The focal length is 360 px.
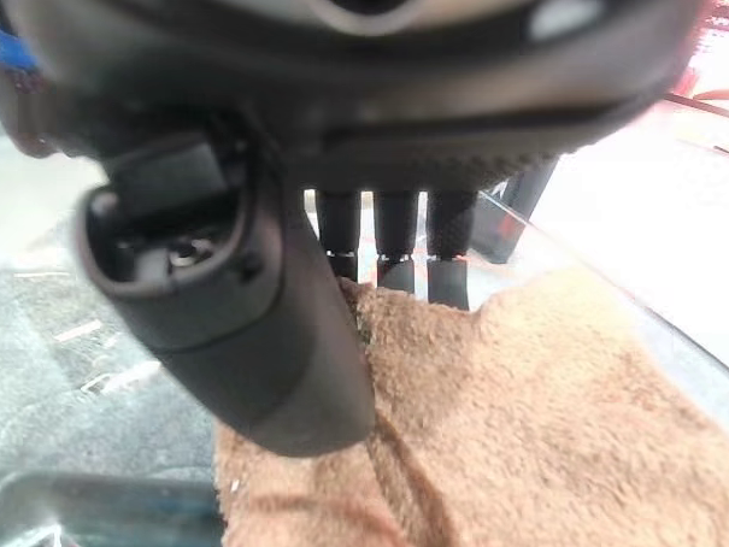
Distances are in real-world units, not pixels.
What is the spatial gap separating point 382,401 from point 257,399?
0.038m

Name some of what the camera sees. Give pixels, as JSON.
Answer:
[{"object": "brown cloth", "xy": [522, 423]}]

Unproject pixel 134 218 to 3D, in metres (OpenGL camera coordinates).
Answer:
(-0.033, 0.008, -0.053)

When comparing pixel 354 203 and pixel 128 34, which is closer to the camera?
pixel 128 34

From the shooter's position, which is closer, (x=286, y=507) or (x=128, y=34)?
(x=128, y=34)

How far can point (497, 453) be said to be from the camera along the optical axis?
0.087 metres

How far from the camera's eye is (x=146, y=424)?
181 mm

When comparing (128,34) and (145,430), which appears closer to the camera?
(128,34)

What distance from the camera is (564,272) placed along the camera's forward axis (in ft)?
0.363

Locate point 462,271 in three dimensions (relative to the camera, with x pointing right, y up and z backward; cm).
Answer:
(3.3, 0.1, -12.2)

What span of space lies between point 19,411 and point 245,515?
0.174 meters

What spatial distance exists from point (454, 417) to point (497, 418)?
1.1 centimetres

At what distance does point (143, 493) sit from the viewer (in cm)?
14.4

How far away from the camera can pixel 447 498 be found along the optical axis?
82mm

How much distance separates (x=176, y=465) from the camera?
0.163m

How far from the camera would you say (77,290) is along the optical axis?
25.2 cm

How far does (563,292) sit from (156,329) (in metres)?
0.103

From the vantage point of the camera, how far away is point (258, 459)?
0.088 m
